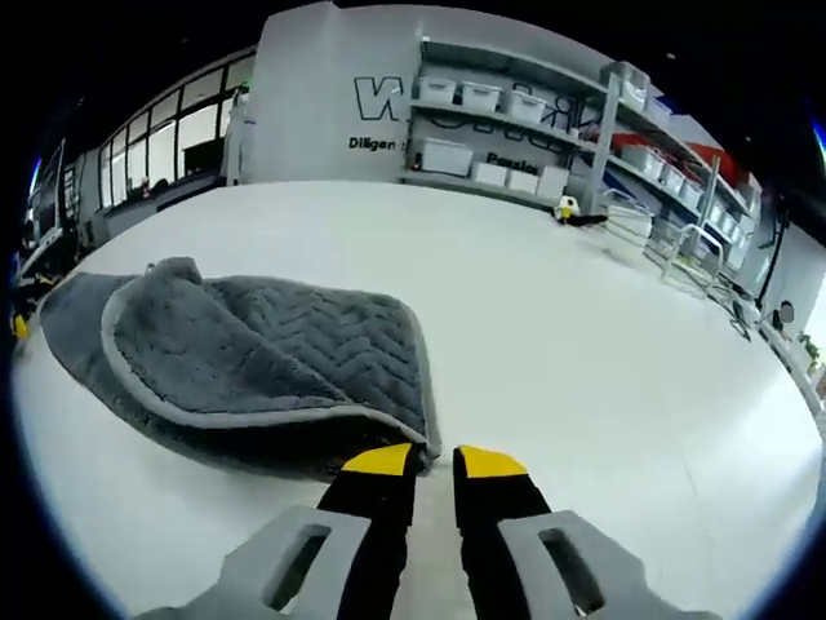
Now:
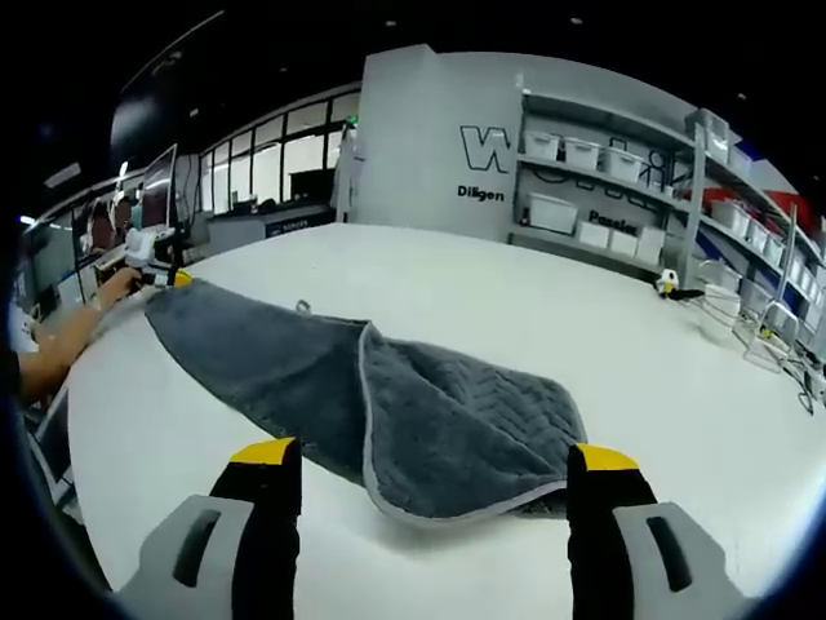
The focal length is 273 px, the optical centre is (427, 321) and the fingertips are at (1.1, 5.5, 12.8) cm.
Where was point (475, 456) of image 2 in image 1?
[245, 381]
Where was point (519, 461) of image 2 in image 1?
[306, 392]
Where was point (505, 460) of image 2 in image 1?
[286, 389]
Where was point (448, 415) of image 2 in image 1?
[225, 337]
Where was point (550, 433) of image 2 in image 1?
[367, 358]
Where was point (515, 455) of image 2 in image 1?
[303, 385]
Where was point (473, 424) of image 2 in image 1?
[252, 346]
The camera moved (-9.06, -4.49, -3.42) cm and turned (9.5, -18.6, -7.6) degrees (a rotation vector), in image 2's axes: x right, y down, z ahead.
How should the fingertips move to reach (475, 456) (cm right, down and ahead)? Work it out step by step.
Same point in image 1: (245, 381)
Lens distortion: too large to triangulate
Depth ≈ 16.6 cm
Right of the camera ≈ 3.2 cm
Down from the camera ≈ 9.1 cm
Offset = (right, down, depth) − fingertips = (3.2, 9.1, 16.6) − (1.1, 5.5, 12.8) = (2.1, 3.6, 3.8) cm
Is that point where the fingertips would close? no
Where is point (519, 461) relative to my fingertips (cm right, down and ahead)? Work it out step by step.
Same point in image 1: (306, 392)
Lens distortion: too large to triangulate
Depth ≈ 16.6 cm
Right of the camera ≈ 6.5 cm
Down from the camera ≈ 9.8 cm
Offset = (right, down, depth) − fingertips = (6.5, 9.8, 16.6) − (1.1, 5.5, 12.8) = (5.4, 4.3, 3.8) cm
Is that point where the fingertips would close? no
